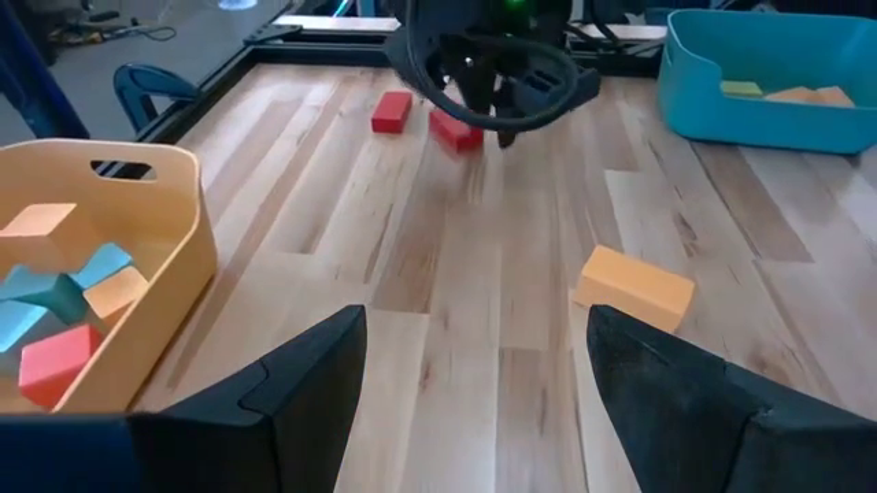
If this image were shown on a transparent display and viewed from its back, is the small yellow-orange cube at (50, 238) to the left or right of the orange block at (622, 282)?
right
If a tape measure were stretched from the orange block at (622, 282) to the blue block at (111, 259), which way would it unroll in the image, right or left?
left
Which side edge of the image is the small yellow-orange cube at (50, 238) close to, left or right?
left
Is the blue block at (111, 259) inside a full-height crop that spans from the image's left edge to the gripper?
yes
